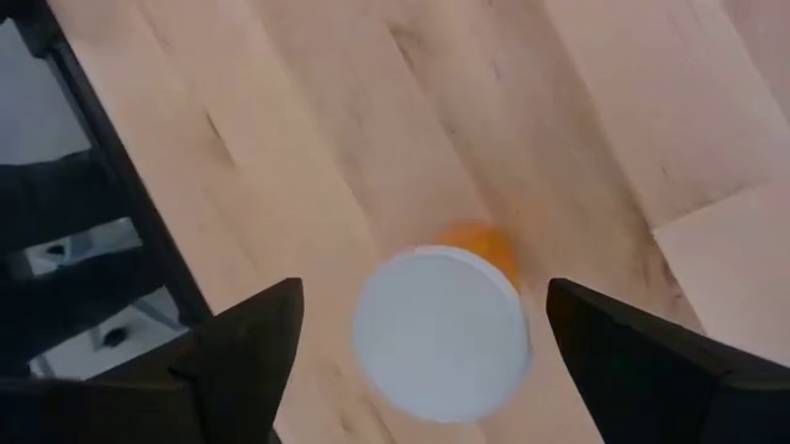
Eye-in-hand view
| width of the white cap | 4 centimeters |
| the white cap depth (from camera) | 10 centimeters |
